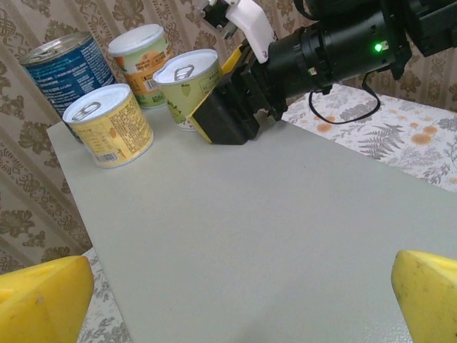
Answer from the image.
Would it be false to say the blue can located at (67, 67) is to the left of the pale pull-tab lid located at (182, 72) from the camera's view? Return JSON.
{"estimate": "no"}
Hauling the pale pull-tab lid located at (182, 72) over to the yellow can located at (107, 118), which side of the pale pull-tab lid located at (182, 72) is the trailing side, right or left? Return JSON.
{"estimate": "right"}
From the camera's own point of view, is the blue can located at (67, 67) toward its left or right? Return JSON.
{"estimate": "left"}
